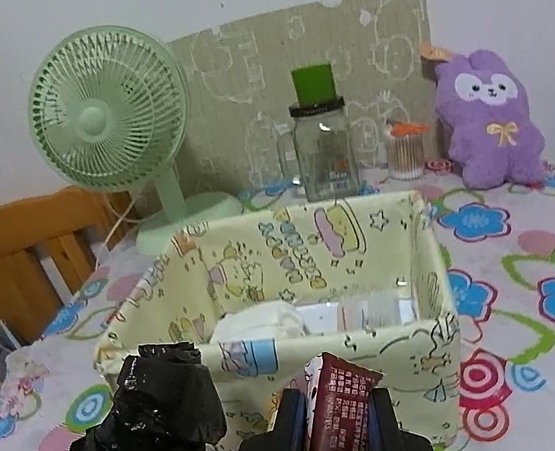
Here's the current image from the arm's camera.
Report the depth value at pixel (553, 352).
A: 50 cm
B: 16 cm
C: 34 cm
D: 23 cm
D
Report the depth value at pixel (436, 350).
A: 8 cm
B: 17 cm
B
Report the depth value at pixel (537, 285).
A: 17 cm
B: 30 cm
B
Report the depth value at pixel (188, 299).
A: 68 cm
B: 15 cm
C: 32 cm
C
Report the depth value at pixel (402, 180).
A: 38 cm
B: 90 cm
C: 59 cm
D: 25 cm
C
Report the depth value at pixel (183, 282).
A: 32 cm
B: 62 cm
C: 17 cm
A
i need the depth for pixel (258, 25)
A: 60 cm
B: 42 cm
A
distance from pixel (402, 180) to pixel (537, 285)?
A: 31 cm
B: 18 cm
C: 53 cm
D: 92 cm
A
